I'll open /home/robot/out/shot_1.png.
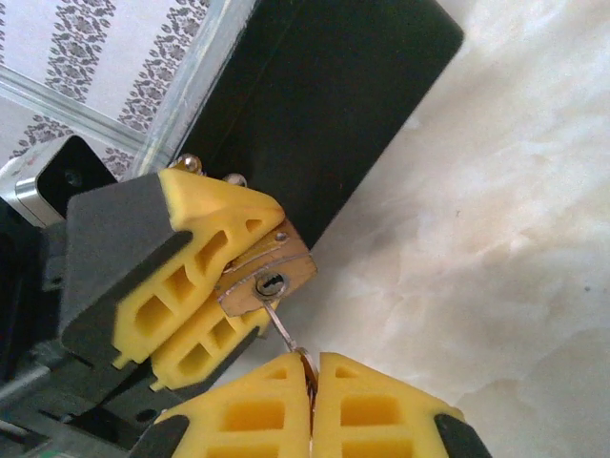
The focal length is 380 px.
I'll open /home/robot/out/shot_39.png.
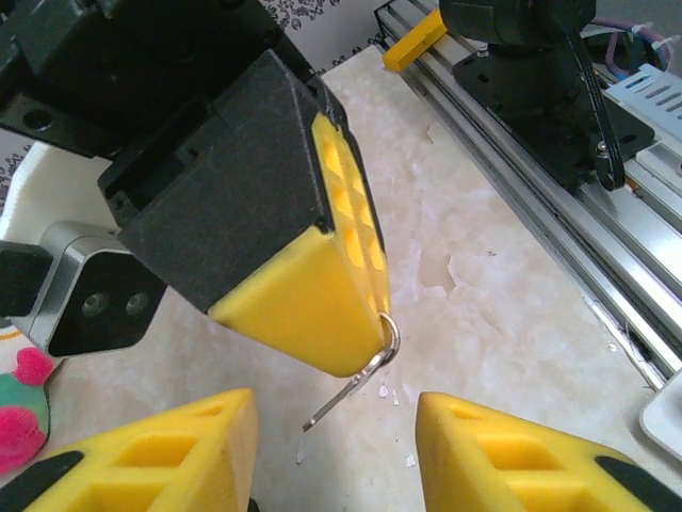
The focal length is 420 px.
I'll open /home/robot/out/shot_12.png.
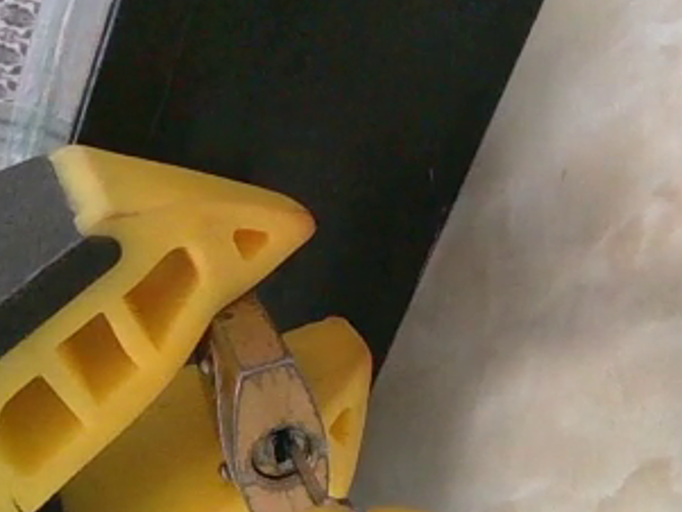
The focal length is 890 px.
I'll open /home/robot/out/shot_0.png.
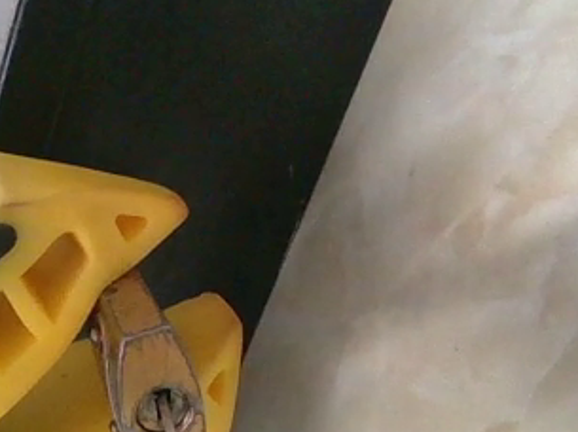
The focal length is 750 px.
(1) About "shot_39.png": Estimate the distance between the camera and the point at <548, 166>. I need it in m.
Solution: 0.319
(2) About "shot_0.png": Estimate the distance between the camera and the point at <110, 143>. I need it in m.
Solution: 0.172
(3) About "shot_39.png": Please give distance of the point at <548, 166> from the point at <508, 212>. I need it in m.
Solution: 0.046
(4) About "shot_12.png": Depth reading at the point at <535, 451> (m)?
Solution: 0.162
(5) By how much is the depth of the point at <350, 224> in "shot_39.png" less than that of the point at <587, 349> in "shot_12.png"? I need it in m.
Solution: 0.058
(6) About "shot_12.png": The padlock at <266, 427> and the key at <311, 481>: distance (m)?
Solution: 0.011
